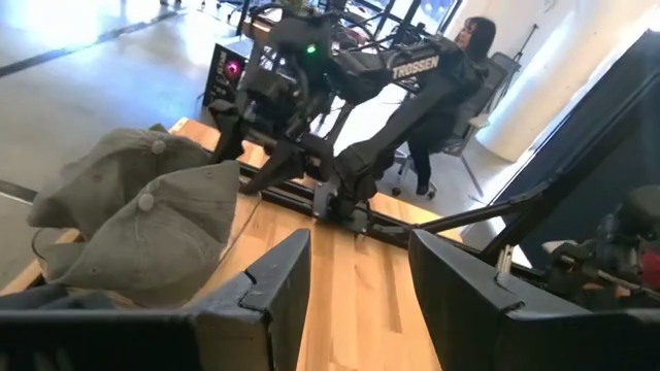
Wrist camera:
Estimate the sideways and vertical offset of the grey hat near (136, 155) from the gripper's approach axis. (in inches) Left by 9.0 in and down by 1.4 in.
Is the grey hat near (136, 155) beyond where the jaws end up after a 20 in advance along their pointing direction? Nope.
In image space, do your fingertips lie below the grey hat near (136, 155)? Yep.
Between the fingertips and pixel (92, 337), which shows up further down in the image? Pixel (92, 337).
